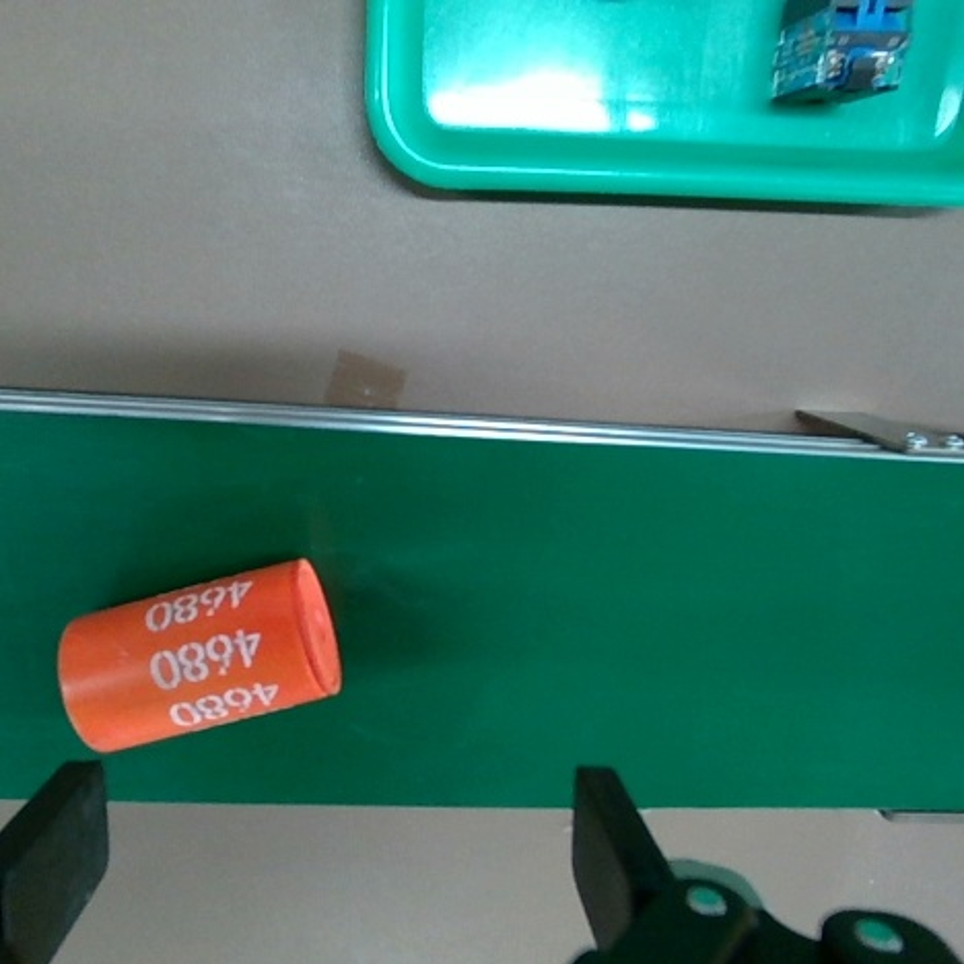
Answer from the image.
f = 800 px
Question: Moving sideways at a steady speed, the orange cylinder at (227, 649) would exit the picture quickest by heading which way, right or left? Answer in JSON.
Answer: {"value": "left"}

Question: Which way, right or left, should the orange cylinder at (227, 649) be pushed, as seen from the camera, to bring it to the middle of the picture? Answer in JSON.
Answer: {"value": "right"}

